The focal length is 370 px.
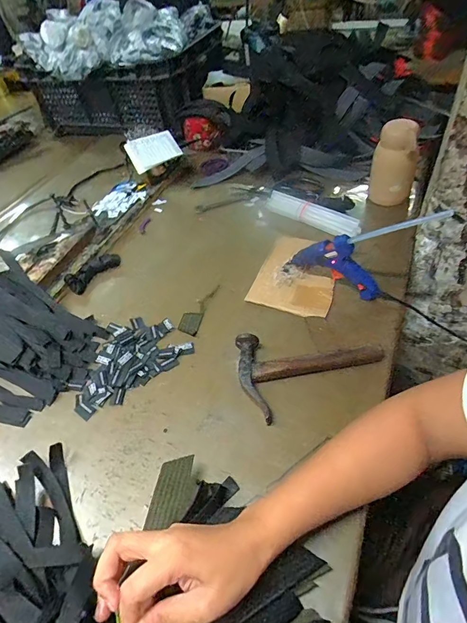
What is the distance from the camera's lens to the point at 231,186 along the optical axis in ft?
2.735

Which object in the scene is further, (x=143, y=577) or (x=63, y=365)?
(x=63, y=365)

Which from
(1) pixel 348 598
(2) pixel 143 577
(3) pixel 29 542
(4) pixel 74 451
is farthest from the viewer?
(4) pixel 74 451

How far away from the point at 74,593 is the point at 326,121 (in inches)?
41.33

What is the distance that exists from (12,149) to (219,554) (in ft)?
3.881

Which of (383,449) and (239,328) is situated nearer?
(383,449)

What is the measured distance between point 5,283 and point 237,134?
23.84 inches

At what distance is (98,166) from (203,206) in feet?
1.781

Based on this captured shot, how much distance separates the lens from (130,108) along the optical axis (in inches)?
39.98

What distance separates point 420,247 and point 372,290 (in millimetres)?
163

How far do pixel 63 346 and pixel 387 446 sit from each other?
0.455 metres

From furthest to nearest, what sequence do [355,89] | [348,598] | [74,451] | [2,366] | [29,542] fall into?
[355,89] > [2,366] > [74,451] > [29,542] > [348,598]

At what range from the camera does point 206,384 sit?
50.6 centimetres

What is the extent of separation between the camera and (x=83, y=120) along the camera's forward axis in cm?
110.0

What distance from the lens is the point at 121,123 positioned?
1065 millimetres

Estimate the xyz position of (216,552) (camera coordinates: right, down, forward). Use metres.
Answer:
(-0.014, 0.193, 0.296)

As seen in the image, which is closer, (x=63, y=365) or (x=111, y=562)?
(x=111, y=562)

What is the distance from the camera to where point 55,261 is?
2.143 feet

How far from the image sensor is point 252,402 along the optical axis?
18.64 inches

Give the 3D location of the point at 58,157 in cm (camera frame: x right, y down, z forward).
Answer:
(-52.6, -46.1, 110.7)

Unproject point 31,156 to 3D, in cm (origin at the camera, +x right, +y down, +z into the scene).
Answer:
(-59.0, -45.2, 108.0)

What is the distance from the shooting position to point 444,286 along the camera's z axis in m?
0.586

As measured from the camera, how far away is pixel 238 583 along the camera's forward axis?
0.919 ft
